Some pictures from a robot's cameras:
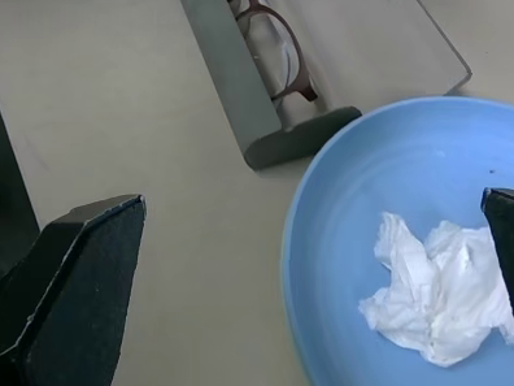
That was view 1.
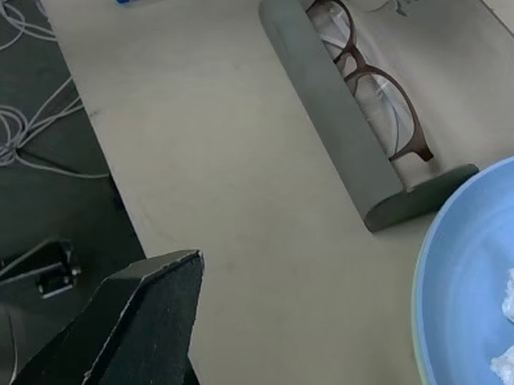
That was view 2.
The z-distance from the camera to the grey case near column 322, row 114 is 24.3 centimetres.
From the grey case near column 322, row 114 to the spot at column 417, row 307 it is 10.3 centimetres.
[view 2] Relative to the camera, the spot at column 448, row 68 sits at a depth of 28.6 centimetres.
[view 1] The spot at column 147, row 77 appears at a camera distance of 25.6 centimetres.
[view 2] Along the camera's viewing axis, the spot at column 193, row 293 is 9.9 centimetres out.
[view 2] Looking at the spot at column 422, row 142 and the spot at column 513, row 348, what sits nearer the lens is the spot at column 513, row 348.
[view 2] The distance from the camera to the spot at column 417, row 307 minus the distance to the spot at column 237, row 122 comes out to -8.8 centimetres.
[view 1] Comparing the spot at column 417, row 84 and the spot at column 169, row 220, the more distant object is the spot at column 417, row 84.
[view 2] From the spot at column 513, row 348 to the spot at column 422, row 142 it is 9.6 centimetres.
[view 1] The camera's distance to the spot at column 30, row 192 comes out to 22.0 centimetres.
